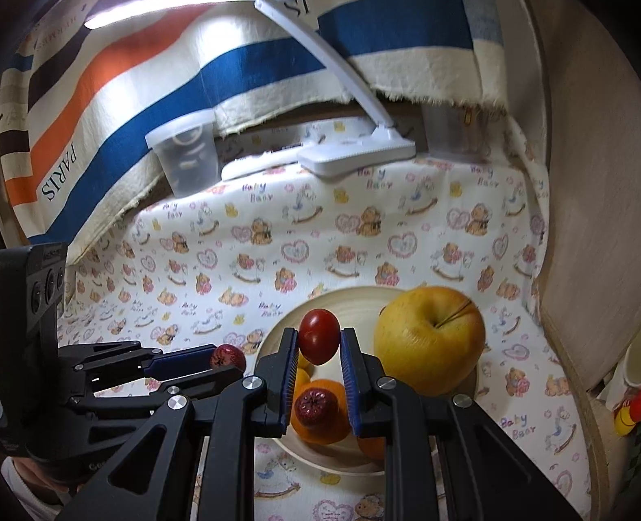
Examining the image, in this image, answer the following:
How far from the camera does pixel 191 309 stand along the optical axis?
12.81 inches

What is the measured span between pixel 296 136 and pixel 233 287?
24.1 centimetres

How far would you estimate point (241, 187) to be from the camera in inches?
10.85

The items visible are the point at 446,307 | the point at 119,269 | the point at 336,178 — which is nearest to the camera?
the point at 446,307

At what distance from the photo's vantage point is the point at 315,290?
1.041 feet

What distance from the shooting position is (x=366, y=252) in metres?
0.302

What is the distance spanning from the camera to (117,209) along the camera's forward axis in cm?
27.9

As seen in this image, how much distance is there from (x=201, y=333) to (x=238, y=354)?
16.1 cm

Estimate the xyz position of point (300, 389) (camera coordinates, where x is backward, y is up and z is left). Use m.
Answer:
(-0.165, -0.094, 0.015)

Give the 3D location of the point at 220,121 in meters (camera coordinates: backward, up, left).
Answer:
(-0.283, 0.190, 0.135)

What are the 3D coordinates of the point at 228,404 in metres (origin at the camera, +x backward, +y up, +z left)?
(-0.066, -0.045, 0.029)

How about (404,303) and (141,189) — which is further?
(141,189)

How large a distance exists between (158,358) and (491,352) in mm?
307

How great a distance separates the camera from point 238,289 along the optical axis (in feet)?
1.111

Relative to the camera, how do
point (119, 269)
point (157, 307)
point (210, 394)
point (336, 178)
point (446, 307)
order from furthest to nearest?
point (119, 269) > point (157, 307) > point (336, 178) > point (446, 307) > point (210, 394)

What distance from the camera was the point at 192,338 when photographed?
0.908 feet

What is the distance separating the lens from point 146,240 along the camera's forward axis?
32.4 cm

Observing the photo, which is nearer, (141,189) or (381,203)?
(381,203)

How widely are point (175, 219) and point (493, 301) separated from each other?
0.444 meters

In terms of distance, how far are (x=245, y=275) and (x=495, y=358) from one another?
32.9 centimetres

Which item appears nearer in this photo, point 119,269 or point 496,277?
point 496,277

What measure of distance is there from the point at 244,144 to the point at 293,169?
0.451 feet

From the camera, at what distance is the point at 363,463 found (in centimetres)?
13.0
